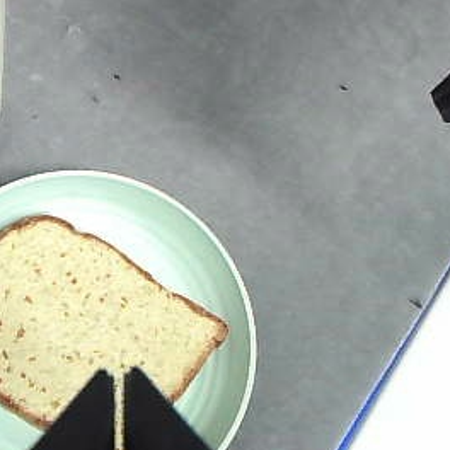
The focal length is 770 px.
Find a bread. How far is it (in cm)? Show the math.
Pixel: (51, 305)
Endpoints: (20, 413), (125, 257)
Size in the image = sqrt((125 - 20)^2 + (413 - 257)^2) = 188 px
True size ≈ 11.1 cm
Distance from the camera = focal length * true size / size in the image = 770 * 11.1 / 188 = 45.5 cm
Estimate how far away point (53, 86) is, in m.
0.532
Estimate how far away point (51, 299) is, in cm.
45.6
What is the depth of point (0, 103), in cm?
47.6
